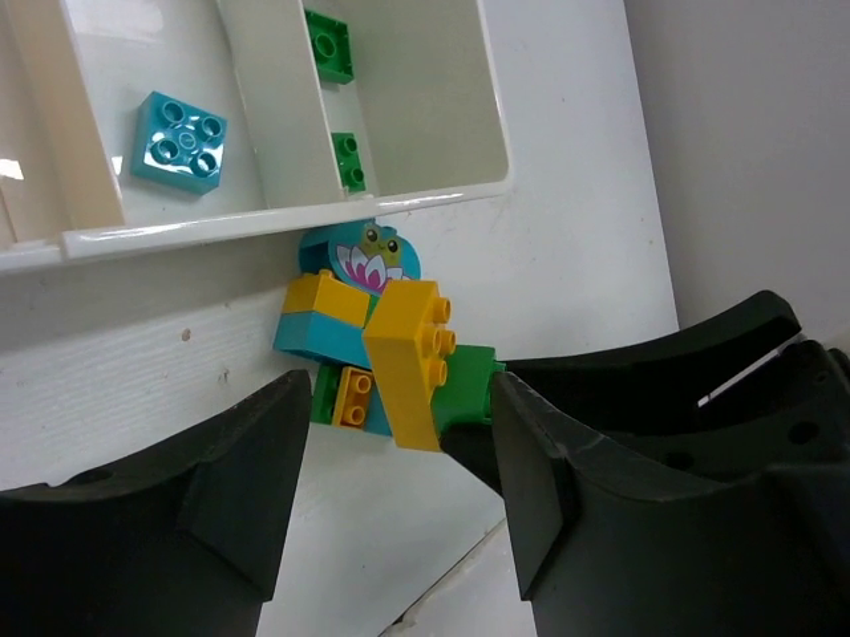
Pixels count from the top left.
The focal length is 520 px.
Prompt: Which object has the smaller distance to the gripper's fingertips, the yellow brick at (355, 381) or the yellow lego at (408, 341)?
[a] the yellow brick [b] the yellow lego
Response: [b]

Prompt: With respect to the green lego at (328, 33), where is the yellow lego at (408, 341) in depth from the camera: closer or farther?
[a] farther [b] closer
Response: [b]

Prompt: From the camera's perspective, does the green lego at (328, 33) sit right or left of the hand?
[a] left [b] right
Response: [a]

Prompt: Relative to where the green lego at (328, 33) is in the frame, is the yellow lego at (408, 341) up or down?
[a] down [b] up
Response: [a]

